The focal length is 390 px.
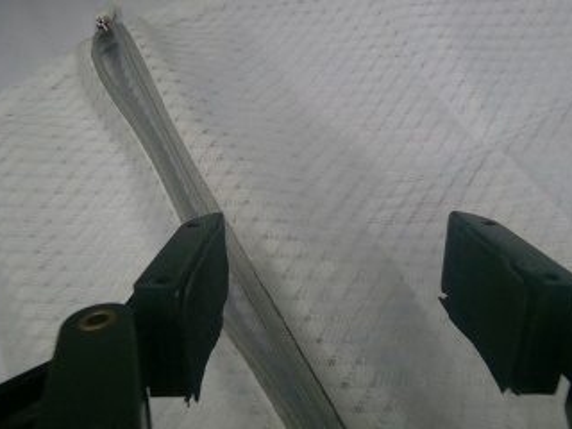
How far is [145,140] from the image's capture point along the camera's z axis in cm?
16.3

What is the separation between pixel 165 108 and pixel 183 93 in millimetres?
10

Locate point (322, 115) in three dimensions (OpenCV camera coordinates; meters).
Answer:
(0.015, -0.041, 0.159)

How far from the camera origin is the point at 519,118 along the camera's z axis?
0.492 feet

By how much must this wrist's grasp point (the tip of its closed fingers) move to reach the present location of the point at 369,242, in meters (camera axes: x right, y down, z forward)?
(0.016, 0.003, 0.024)

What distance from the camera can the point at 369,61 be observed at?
16.8 centimetres

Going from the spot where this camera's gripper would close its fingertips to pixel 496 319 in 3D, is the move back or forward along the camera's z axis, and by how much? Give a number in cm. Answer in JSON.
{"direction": "back", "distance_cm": 4.0}

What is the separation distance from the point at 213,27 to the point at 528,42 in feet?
0.467

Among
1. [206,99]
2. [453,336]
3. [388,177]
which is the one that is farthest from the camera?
[206,99]

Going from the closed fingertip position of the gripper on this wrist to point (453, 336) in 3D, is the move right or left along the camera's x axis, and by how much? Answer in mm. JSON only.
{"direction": "right", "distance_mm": 40}

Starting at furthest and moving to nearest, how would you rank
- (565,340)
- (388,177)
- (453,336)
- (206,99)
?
(206,99) → (388,177) → (453,336) → (565,340)

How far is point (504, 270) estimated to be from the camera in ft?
0.233

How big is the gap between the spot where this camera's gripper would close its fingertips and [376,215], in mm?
35

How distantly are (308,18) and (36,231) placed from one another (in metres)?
0.148

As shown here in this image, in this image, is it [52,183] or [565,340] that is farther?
[52,183]

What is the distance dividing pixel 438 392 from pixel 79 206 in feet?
0.474

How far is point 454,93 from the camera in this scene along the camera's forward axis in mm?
157

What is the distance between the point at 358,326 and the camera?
0.126 metres

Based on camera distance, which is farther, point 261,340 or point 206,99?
point 206,99

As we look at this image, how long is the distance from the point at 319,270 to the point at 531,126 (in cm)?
10.2

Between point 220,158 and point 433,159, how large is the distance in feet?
0.272

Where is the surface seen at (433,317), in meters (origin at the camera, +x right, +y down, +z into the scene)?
(0.048, 0.033, 0.124)

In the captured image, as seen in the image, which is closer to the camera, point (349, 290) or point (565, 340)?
point (565, 340)

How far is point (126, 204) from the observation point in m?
0.153

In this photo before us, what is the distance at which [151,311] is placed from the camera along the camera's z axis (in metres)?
0.067

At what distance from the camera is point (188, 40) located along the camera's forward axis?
0.184 metres

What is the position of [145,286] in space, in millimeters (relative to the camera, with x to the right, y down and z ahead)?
(-24, 12, 67)
